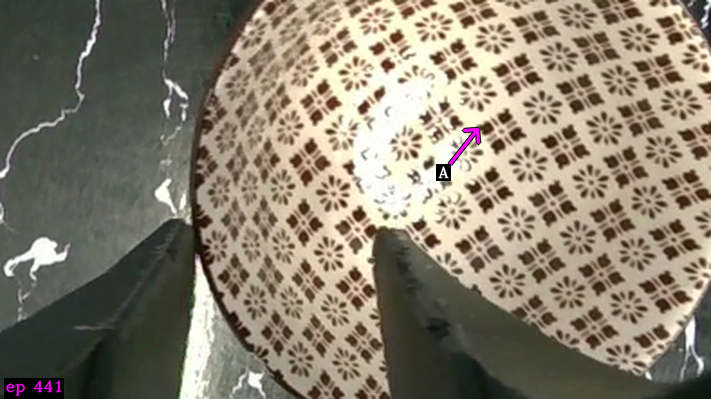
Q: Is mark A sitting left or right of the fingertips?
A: right
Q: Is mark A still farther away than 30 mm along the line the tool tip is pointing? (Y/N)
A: Y.
